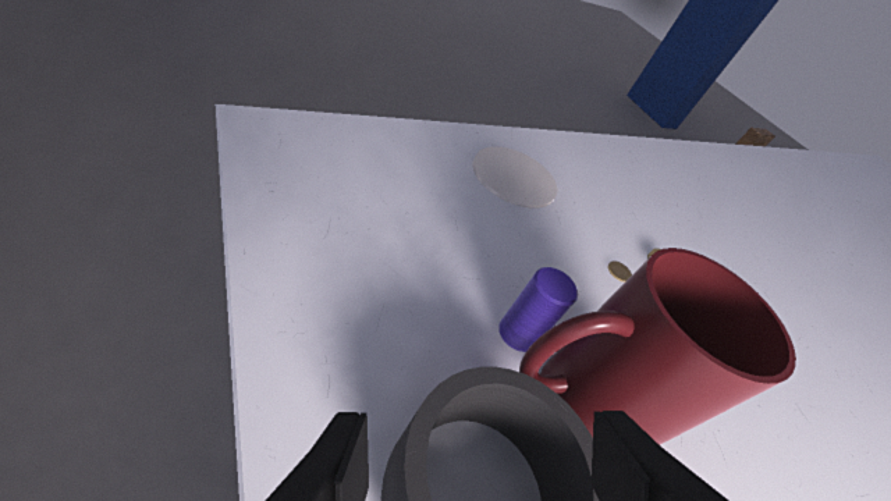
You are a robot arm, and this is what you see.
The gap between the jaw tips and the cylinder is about 13.6 cm.
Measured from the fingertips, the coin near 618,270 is 28.8 cm away.
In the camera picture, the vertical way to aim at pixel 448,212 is up.
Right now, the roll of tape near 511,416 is 11.0 cm from the gripper tips.
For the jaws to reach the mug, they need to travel 8.4 cm to the right, 0.5 cm up and 6.1 cm forward.
